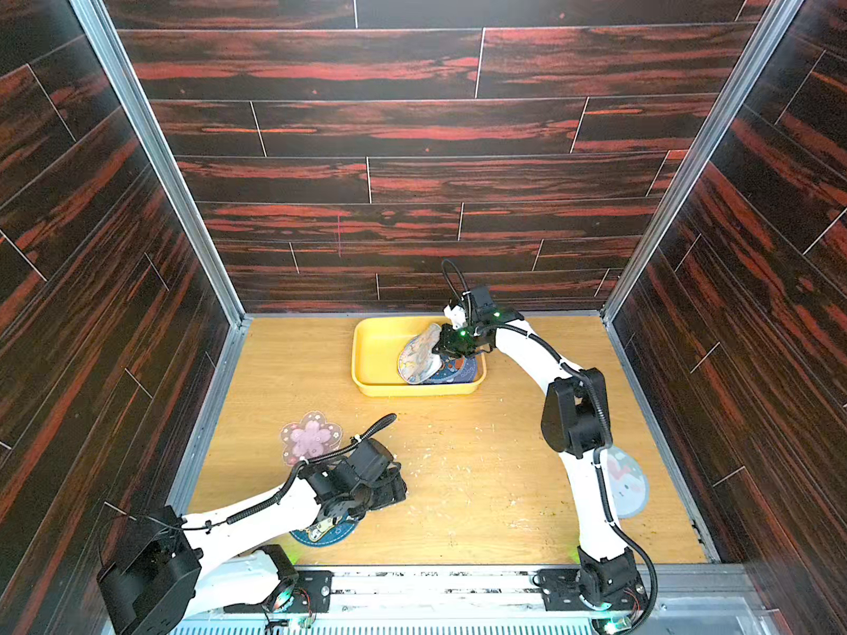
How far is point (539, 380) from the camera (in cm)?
66.6
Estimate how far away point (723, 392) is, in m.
0.805
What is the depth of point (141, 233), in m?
0.826
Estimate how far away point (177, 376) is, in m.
0.944
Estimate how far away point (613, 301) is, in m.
1.189
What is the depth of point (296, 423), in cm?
98.0
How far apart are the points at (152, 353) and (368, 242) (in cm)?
57.3
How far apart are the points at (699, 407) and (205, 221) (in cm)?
127.1
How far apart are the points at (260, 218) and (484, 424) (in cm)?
76.4
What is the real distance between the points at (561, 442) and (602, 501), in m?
0.123
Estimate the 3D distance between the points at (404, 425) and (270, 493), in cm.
49.2
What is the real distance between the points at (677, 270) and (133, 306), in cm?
122.8
